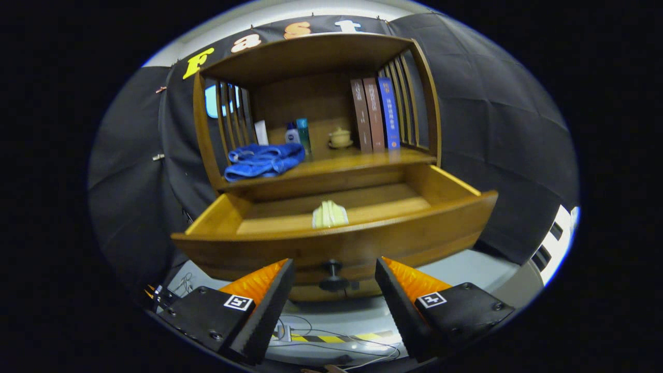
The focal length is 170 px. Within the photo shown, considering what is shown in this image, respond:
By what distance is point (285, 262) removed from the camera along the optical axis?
130 mm

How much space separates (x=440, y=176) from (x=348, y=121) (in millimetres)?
451

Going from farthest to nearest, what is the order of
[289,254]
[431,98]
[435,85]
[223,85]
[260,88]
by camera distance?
[435,85] > [260,88] > [223,85] > [431,98] > [289,254]

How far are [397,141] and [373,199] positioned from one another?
8.87 inches

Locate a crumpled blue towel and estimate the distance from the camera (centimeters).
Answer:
(264, 159), 38.2 centimeters

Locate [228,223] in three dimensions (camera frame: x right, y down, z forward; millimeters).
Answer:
(-250, 79, 334)

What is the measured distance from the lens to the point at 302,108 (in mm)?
578

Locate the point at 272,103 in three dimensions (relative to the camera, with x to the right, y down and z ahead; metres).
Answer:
(-0.252, -0.416, 0.557)

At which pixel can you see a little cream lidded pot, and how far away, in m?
(341, 138), 0.546 m

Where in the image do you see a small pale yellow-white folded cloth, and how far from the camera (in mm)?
(329,214), 349 mm

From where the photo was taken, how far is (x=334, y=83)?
53.5 centimetres

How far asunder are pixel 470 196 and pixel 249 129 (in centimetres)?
68.3

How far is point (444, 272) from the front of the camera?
283 millimetres

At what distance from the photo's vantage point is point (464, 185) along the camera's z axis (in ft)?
0.72

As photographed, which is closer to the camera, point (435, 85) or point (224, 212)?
point (224, 212)

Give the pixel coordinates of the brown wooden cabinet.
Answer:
[316, 54]

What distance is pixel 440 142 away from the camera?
314 mm

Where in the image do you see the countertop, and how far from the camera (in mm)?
(358, 163), 359 mm

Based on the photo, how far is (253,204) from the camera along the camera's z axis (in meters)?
0.49

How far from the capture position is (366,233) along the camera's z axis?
6.23 inches

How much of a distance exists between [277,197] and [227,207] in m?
0.17

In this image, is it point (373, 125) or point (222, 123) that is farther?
point (373, 125)

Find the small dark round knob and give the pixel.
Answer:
[332,270]
